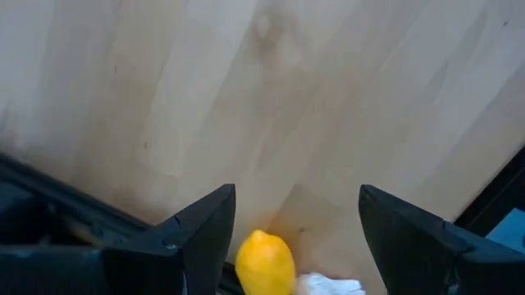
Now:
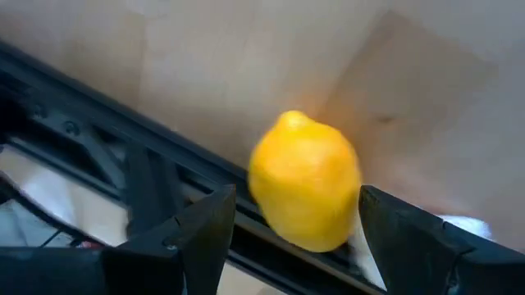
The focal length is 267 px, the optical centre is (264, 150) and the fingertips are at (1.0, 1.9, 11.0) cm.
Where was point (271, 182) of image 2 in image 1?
[249, 271]
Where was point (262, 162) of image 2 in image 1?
[245, 260]
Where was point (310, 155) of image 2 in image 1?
[268, 253]
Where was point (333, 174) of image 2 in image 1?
[280, 262]
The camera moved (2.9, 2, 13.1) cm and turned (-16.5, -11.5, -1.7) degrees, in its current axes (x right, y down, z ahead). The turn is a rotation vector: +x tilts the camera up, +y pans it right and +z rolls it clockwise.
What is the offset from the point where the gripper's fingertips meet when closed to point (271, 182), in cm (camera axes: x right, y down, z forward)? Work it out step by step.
In image 1: (249, 271)
Lens distortion: small, but there's too little parallax to triangulate reliably
Depth by eye ≈ 12.2 cm
Right of the camera = (x - centre x) × depth / focal length = (271 - 264) × 12.2 / 267 = 0.3 cm
Down from the camera = (y - centre y) × depth / focal length = (182 - 150) × 12.2 / 267 = 1.5 cm
Offset = (right, down, depth) - fingertips = (0.3, 1.5, 12.2) - (1.0, 1.9, 11.0) = (-0.7, -0.4, 1.2) cm
Would closing now pinch that exact spot? maybe
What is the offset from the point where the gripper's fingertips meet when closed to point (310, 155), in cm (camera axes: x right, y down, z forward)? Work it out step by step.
In image 1: (268, 253)
Lens distortion: small, but there's too little parallax to triangulate reliably
Depth by eye ≈ 11.5 cm
Right of the camera = (x - centre x) × depth / focal length = (310 - 264) × 11.5 / 267 = 2.0 cm
Down from the camera = (y - centre y) × depth / focal length = (155 - 150) × 11.5 / 267 = 0.2 cm
Offset = (right, down, depth) - fingertips = (2.0, 0.2, 11.5) - (1.0, 1.9, 11.0) = (1.0, -1.7, 0.5) cm
Would closing now pinch that exact spot? maybe
